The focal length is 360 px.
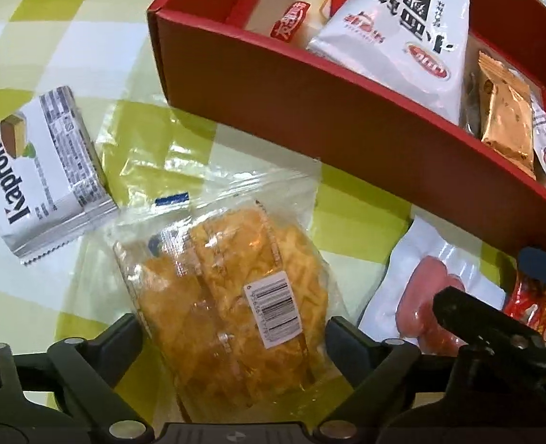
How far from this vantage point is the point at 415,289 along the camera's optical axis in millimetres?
166

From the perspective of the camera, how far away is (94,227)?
153 mm

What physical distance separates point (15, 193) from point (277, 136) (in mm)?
129

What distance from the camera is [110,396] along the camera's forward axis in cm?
6.6

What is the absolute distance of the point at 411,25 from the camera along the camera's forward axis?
13.1 centimetres

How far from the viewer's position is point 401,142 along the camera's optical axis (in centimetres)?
13.8

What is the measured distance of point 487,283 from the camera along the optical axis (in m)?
0.18

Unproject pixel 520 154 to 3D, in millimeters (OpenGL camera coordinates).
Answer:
(155, 44, -183)

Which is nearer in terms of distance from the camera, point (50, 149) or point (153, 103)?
point (50, 149)

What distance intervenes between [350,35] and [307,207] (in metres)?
0.09

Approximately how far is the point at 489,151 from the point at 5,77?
0.25 metres

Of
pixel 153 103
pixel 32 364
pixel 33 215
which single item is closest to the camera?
pixel 32 364

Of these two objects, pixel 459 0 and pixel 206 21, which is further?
pixel 459 0

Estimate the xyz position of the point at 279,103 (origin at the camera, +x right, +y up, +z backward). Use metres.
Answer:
(0.004, 0.049, -0.143)

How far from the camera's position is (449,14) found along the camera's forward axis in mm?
139

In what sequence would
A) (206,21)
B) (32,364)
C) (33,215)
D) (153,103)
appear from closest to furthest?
(32,364) → (206,21) → (33,215) → (153,103)

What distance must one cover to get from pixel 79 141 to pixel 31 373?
108 mm

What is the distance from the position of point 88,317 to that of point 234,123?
11.6 cm

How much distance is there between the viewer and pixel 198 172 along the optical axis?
0.17 meters

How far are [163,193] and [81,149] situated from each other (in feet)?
0.14

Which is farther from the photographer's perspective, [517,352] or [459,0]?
[459,0]

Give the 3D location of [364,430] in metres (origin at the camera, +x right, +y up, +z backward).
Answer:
(0.019, -0.040, -0.060)

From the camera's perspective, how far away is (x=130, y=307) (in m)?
0.15
